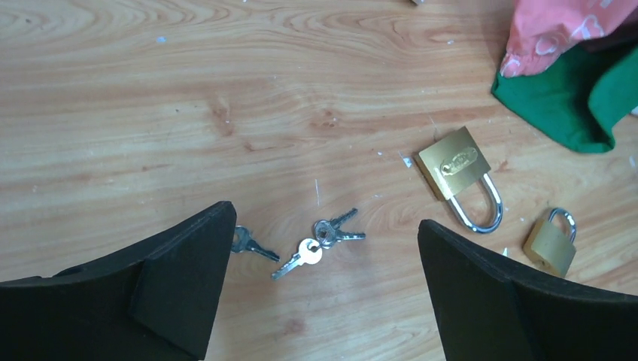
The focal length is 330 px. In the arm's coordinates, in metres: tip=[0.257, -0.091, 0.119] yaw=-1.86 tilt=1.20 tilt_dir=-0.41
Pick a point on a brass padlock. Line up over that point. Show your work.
Brass padlock: at (453, 165)
Going straight down, the gripper lands at: (282, 248)
Offset right in the image ≈ 0.149 m
Offset up in the image ≈ 0.081 m
Image right, in the arm's axes = (cos(yaw), sin(yaw)) = (cos(-1.86), sin(-1.86)) = (-0.285, -0.958)
Image up, in the arm's axes = (-sin(yaw), cos(yaw)) = (0.958, -0.285)
Move = offset right · image right + offset up · image up = 0.149 · (-0.285, -0.958) + 0.081 · (0.958, -0.285) = (0.035, -0.166) m
Target = tip + move = (0.257, -0.091) + (0.035, -0.166) = (0.292, -0.257) m
Length of the move = √(0.035² + (-0.166)²) = 0.170 m
Lined up before moving (within 0.02 m)? 0.170 ≥ 0.02, so no
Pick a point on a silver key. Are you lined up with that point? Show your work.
Silver key: at (308, 255)
Going straight down, the gripper lands at: (282, 248)
Offset right in the image ≈ 0.020 m
Offset up in the image ≈ -0.004 m
Image right, in the arm's axes = (cos(yaw), sin(yaw)) = (cos(-1.86), sin(-1.86)) = (-0.285, -0.958)
Image up, in the arm's axes = (-sin(yaw), cos(yaw)) = (0.958, -0.285)
Move = offset right · image right + offset up · image up = 0.020 · (-0.285, -0.958) + (-0.004) · (0.958, -0.285) = (-0.010, -0.018) m
Target = tip + move = (0.257, -0.091) + (-0.010, -0.018) = (0.247, -0.109) m
Length of the move = √((-0.010)² + (-0.018)²) = 0.021 m
Lined up (within 0.02 m)? 0.021 ≥ 0.02, so no
